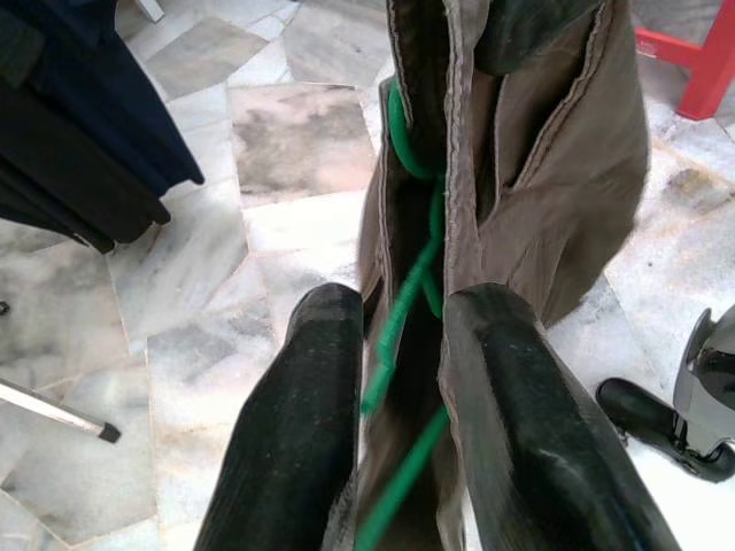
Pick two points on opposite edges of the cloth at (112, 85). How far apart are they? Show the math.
Physical size ~ 12.6 cm
Endpoints: (60, 111), (141, 71)
Size in the image = sqrt((141 - 60)**2 + (111 - 71)**2) = 90 px
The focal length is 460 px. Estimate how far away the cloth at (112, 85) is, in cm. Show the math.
Distance = focal length * physical size / size in the image = 460 * 12.6 / 90 = 64.4 cm
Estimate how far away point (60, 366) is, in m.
0.907
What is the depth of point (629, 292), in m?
0.761
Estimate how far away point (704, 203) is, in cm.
80.6
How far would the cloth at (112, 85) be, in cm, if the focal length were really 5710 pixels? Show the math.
Distance = focal length * physical size / size in the image = 5710 * 12.6 / 90 = 799.4 cm
